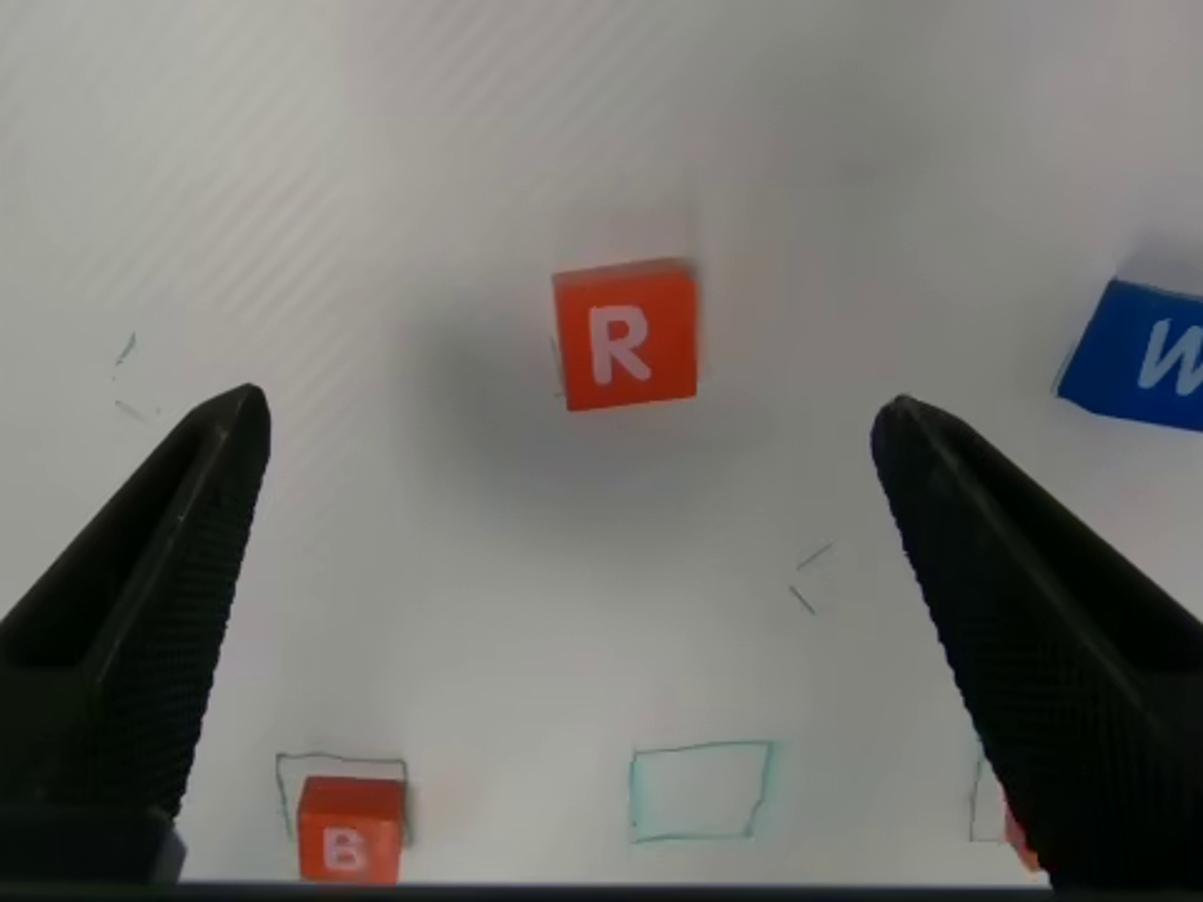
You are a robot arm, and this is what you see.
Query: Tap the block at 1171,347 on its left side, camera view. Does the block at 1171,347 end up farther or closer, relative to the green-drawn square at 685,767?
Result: Farther.
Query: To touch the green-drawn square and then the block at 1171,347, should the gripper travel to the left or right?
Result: Right.
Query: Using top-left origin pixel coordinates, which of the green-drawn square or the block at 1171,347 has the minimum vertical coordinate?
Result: The block.
